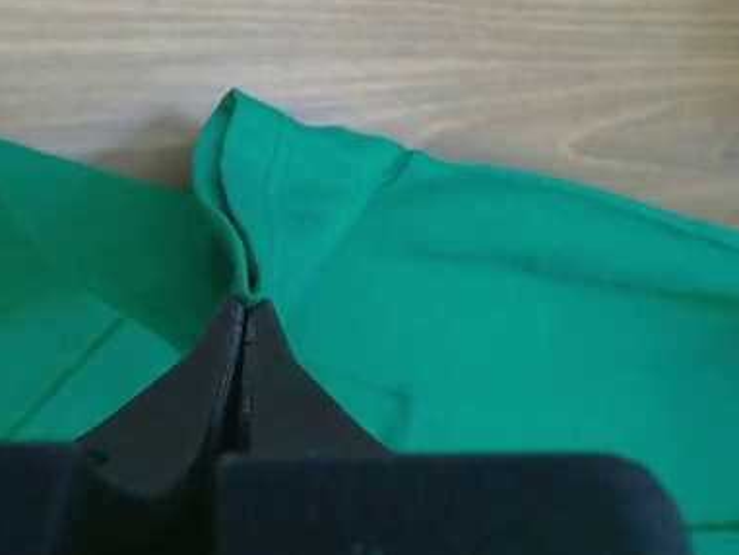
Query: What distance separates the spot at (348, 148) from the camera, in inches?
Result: Around 13.2 inches
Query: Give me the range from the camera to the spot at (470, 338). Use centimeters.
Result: Around 40.0 centimeters
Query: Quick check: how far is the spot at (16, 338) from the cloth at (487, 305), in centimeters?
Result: Around 23.4 centimeters
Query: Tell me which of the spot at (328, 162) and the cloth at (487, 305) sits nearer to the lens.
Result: The spot at (328, 162)
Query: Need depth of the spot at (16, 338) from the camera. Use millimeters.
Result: Around 271 millimeters
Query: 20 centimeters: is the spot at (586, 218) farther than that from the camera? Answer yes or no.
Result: Yes
